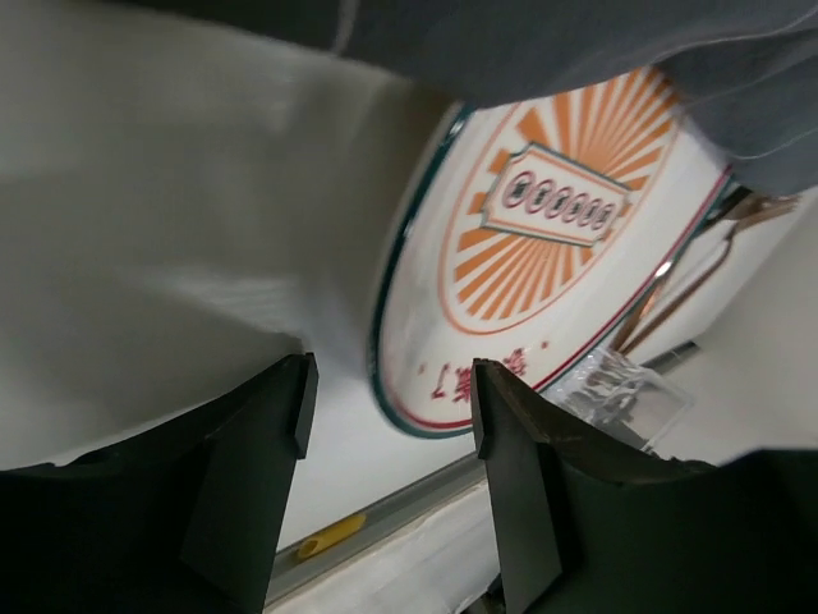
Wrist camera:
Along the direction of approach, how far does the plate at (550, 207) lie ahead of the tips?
approx. 0.059 metres
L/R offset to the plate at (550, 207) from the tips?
0.055 metres right
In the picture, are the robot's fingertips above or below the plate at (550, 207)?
below
